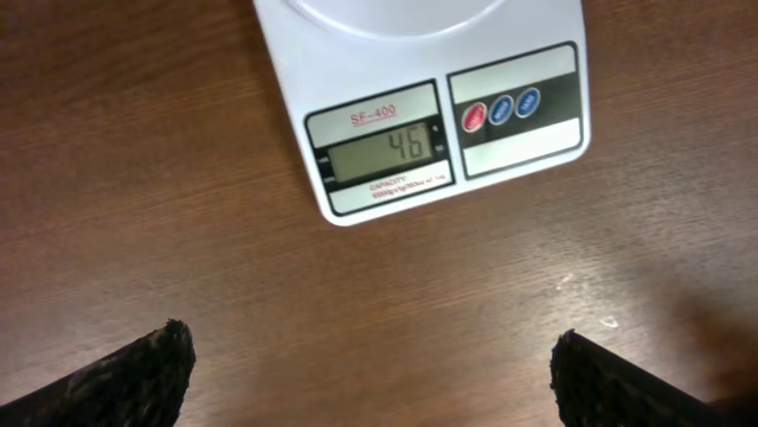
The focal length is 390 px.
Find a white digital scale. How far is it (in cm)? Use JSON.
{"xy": [435, 89], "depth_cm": 19.0}
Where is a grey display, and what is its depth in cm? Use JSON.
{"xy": [398, 147], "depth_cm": 19.8}
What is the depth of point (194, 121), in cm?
20.5
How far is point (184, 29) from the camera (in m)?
0.195
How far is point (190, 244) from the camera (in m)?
0.218
